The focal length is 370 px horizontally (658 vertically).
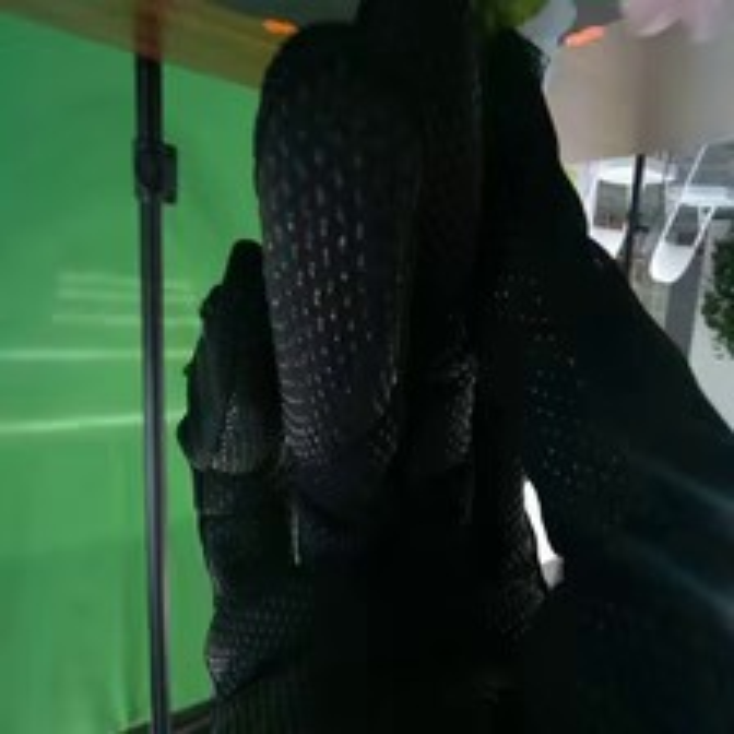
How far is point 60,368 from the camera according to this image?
996 millimetres

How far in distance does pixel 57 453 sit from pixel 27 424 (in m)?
0.077

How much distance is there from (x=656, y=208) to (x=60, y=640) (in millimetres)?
3420

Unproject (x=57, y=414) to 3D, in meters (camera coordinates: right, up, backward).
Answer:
(-0.859, -0.077, -1.006)

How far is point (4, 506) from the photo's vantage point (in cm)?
97.9

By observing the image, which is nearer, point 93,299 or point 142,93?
point 142,93

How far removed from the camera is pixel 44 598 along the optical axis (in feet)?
3.415

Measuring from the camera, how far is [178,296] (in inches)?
43.39

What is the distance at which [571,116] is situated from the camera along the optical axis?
322 millimetres

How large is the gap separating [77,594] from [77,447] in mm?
256

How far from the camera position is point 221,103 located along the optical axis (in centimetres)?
107.2

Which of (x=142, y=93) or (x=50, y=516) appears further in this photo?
(x=50, y=516)

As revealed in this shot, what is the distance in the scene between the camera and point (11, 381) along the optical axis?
95.2cm

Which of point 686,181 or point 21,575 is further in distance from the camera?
point 686,181

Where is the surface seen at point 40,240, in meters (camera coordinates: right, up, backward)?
(-0.848, 0.179, -0.944)

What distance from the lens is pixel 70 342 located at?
99.8 cm

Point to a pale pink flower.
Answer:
(660, 14)

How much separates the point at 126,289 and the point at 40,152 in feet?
0.838
